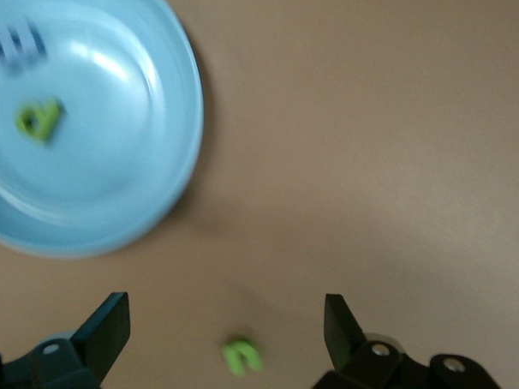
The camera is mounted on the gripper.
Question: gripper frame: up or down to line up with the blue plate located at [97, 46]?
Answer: Move up.

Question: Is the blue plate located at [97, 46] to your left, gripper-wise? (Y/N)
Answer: Y

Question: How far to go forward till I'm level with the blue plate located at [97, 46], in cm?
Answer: 7.9 centimeters or so.

